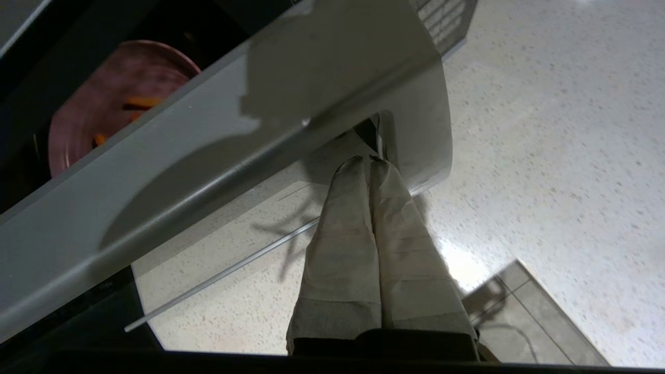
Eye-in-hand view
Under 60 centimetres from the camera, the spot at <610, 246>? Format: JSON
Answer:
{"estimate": true}
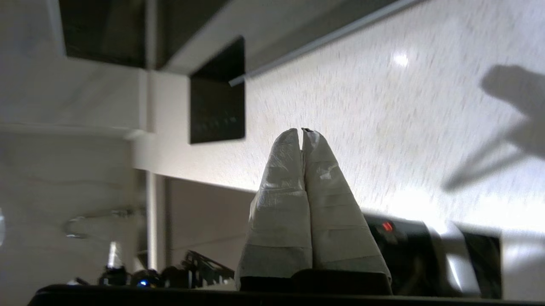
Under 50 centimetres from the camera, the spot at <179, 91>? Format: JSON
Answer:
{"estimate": false}
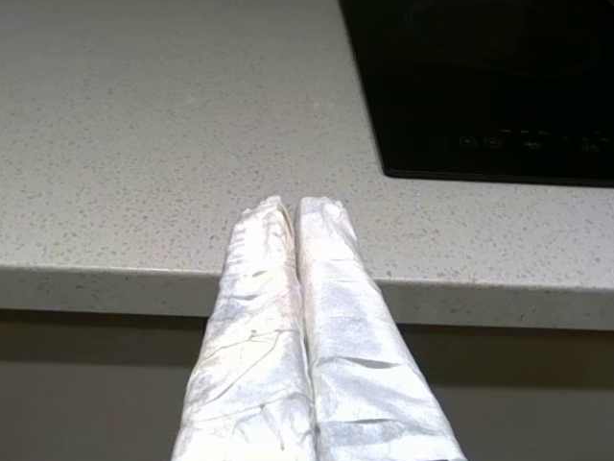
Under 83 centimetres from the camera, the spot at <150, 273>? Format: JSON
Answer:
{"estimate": true}
